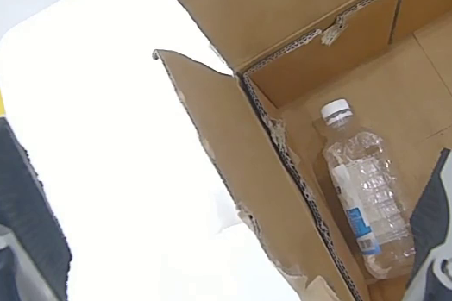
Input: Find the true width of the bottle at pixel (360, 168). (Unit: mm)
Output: About 64 millimeters
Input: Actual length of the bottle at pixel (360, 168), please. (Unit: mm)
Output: About 185 millimeters
